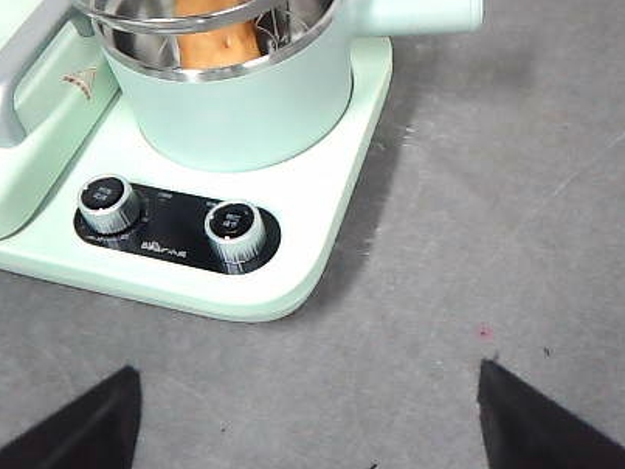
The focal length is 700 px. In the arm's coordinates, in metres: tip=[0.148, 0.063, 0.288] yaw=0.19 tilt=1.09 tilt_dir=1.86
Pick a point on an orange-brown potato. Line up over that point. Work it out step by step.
Orange-brown potato: pixel (214, 48)
Where the gripper would land: below the picture
Gap right in the picture ≈ -0.079 m
Gap up in the picture ≈ 0.286 m
Picture right, in the arm's axes = (cos(yaw), sin(yaw)) = (cos(0.19), sin(0.19)) = (0.982, 0.189)
Picture up, in the arm's axes = (-sin(yaw), cos(yaw)) = (-0.189, 0.982)
Move = gap right × picture right + gap up × picture up = -0.079 × (0.982, 0.189) + 0.286 × (-0.189, 0.982) = (-0.132, 0.266) m
Target = tip + move = (0.148, 0.063) + (-0.132, 0.266) = (0.016, 0.329) m
Distance to move = √((-0.132)² + 0.266²) = 0.297 m
Lined up before moving (within 0.02 m)? 0.297 ≥ 0.02, so no
